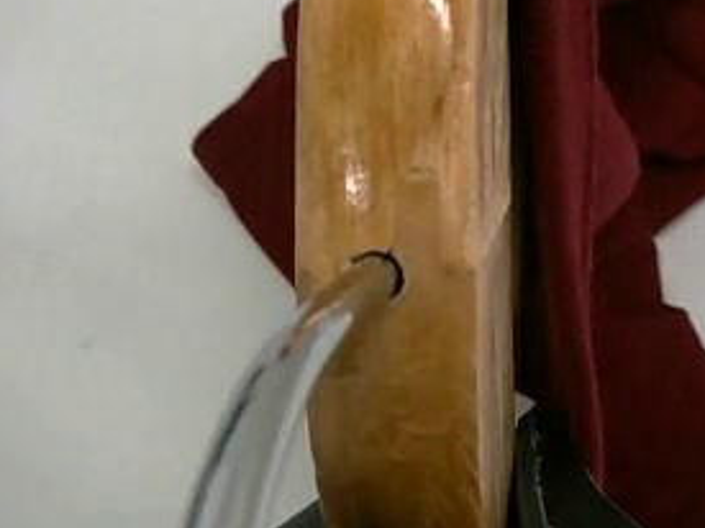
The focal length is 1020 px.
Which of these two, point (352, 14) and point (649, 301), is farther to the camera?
point (649, 301)

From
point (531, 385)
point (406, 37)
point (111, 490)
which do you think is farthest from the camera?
point (111, 490)

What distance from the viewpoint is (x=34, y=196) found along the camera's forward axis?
494 mm

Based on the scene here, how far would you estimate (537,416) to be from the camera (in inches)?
5.21

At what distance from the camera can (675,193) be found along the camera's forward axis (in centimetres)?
40.2

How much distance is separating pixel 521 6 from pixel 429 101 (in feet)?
0.121

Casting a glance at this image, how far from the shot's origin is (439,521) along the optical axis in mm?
83

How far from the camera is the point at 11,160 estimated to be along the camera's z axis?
1.664 ft

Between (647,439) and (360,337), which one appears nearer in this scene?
(360,337)

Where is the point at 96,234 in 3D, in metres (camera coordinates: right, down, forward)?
(-0.112, -0.013, 0.475)

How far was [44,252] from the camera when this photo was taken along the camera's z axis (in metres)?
0.479

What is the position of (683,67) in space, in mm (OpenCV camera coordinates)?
(135, -81, 402)

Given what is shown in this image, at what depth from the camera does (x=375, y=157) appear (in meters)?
0.076

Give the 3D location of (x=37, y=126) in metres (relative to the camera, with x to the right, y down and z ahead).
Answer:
(-0.147, -0.065, 0.512)

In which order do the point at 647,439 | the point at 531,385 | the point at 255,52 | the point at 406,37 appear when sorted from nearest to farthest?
the point at 406,37
the point at 531,385
the point at 647,439
the point at 255,52

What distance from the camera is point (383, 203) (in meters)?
0.076

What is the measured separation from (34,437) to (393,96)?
0.396 meters

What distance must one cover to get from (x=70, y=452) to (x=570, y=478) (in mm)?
354

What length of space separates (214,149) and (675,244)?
0.688ft

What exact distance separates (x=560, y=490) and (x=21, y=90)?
1.538 ft

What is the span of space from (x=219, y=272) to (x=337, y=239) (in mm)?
376

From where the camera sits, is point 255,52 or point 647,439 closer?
point 647,439

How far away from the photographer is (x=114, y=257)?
46.7 centimetres
